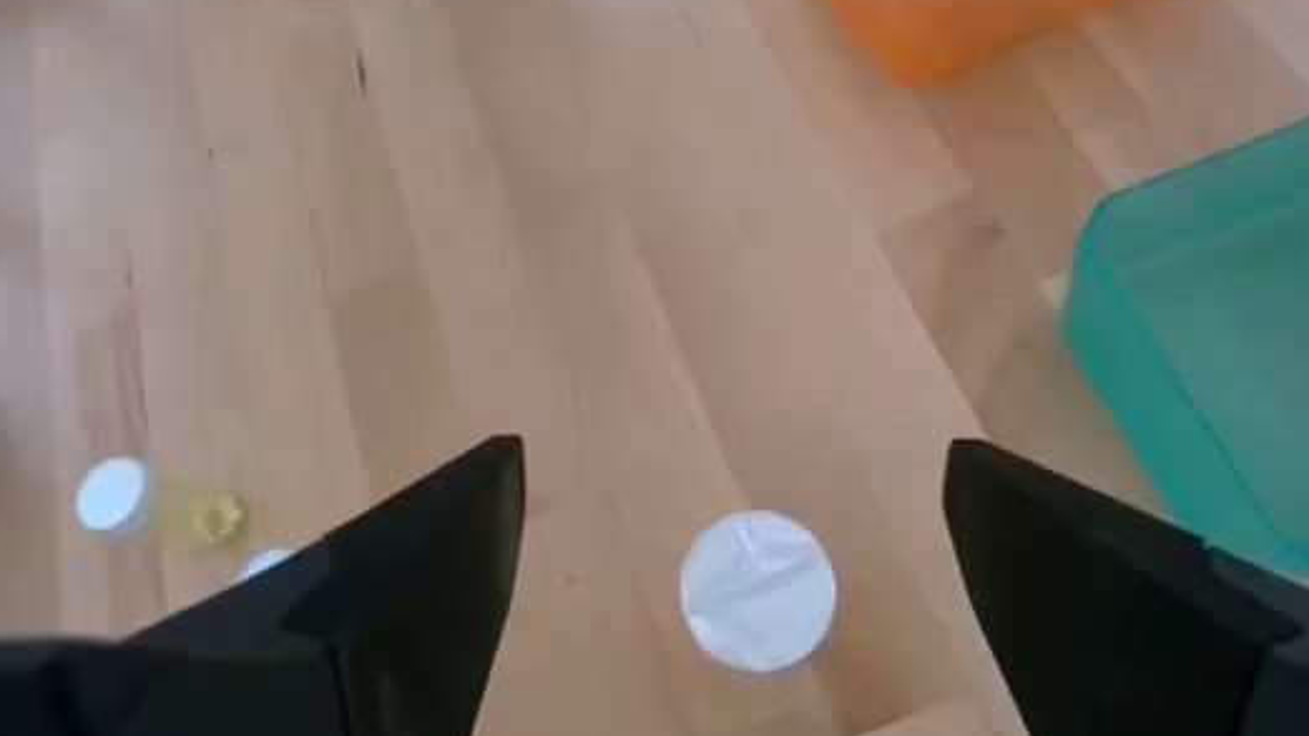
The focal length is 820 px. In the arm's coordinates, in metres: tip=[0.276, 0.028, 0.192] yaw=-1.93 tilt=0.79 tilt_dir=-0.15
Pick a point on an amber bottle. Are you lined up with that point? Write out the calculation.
Amber bottle: at (760, 589)
Spot straight below the gripper: (805, 591)
Error right in the picture ≈ -0.013 m
Error up in the picture ≈ 0.001 m
Picture right, in the arm's axes = (cos(yaw), sin(yaw)) = (cos(-1.93), sin(-1.93)) = (-0.352, -0.936)
Picture up, in the arm's axes = (-sin(yaw), cos(yaw)) = (0.936, -0.352)
Move = error right * picture right + error up * picture up = -0.013 * (-0.352, -0.936) + 0.001 * (0.936, -0.352) = (0.006, 0.012) m
New position = tip + move = (0.276, 0.028) + (0.006, 0.012) = (0.282, 0.040) m
Length of the move = sqrt(0.006^2 + 0.012^2) = 0.013 m
Lined up (within 0.02 m)? 0.013 < 0.02, so yes
